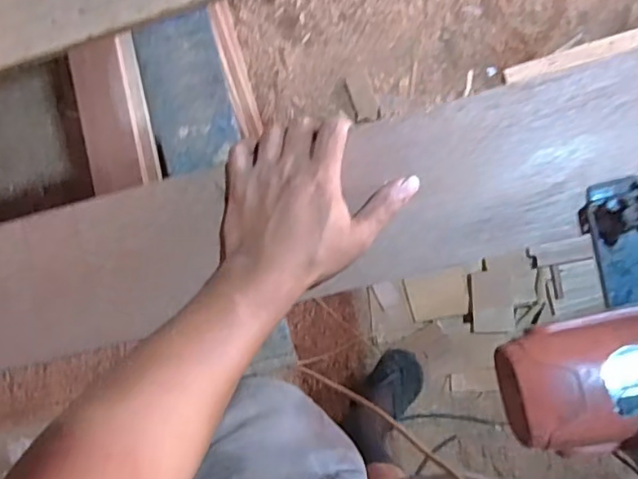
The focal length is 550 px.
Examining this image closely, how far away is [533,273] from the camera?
1.16 m

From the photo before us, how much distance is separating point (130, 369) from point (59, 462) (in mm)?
72

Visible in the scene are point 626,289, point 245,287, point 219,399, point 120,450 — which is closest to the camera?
point 120,450

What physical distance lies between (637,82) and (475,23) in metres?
0.89

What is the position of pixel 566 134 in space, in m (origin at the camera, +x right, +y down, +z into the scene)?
(0.194, -0.081, 0.473)

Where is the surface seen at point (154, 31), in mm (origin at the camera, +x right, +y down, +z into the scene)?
(-162, -200, 540)

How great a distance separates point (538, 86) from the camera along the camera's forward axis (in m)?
0.47

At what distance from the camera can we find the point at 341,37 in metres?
1.29

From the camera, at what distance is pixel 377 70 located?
1.28 m

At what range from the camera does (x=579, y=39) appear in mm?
1264

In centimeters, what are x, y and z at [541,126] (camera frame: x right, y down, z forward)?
(17.5, -8.8, 47.3)

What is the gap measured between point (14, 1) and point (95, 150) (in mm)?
615

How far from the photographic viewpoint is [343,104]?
128.8 centimetres

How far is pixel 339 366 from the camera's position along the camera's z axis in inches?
50.46

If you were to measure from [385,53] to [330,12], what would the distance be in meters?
0.15

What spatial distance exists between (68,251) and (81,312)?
0.06m

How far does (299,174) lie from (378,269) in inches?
4.28

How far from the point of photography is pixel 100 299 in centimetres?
47.0

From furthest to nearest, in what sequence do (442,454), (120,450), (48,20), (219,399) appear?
(442,454) > (48,20) > (219,399) > (120,450)

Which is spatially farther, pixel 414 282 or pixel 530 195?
pixel 414 282

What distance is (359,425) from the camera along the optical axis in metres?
1.23

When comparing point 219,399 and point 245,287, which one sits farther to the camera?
point 245,287

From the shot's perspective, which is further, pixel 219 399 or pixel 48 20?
pixel 48 20
